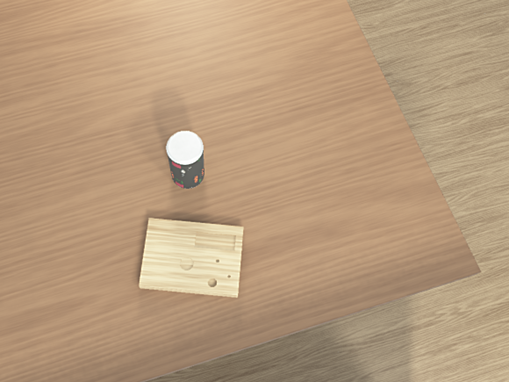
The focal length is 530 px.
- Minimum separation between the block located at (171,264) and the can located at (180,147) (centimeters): 7.3 centimeters
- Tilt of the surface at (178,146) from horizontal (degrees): 0°
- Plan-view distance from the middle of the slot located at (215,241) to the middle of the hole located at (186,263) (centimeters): 6.8 centimeters
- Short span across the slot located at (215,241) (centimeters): 3.0 centimeters
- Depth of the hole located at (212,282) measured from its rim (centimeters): 0.8 centimeters
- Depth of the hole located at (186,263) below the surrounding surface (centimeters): 0.3 centimeters
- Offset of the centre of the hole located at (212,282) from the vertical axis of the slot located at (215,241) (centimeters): 7.9 centimeters
